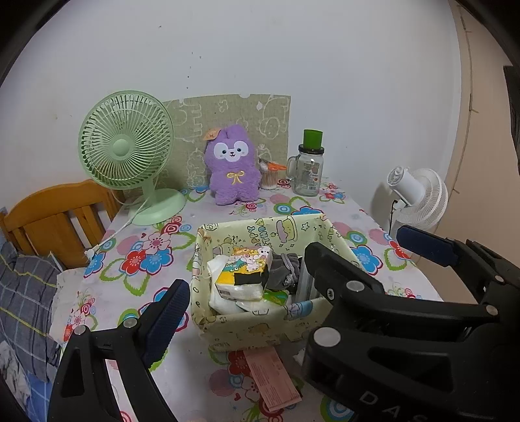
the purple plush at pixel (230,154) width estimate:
12.1 cm.
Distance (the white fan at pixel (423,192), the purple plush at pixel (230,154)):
72.5 cm.
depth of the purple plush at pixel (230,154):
48.5 cm.
